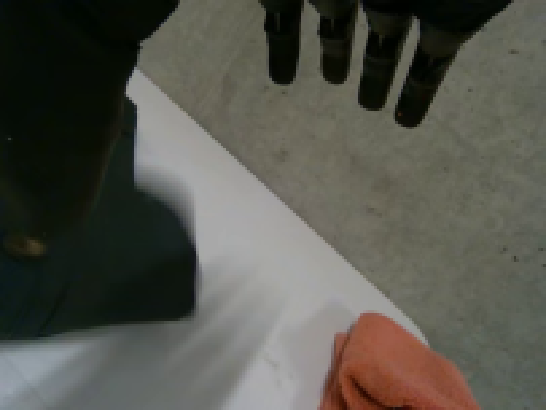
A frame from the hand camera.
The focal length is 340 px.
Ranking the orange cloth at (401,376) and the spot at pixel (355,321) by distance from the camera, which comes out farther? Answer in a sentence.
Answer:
The spot at pixel (355,321) is more distant.
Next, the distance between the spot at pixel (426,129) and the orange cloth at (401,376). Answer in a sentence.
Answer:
The distance is about 0.438 meters.
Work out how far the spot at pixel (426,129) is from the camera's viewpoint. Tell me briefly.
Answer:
0.586 meters, roughly.
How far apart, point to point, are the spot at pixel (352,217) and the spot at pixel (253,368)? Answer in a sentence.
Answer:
They're about 0.421 meters apart.
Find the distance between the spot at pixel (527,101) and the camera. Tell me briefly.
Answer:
Looks like 0.531 meters.
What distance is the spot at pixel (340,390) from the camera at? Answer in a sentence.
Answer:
The spot at pixel (340,390) sits about 0.316 meters away.
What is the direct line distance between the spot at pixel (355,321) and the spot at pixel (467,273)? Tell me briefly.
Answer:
approx 0.268 meters
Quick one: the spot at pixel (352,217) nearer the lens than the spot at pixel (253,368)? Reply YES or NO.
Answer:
NO
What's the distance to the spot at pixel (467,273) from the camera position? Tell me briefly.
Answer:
Roughly 0.600 meters from the viewpoint.
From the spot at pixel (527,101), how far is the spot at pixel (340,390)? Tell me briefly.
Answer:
approx 0.528 meters
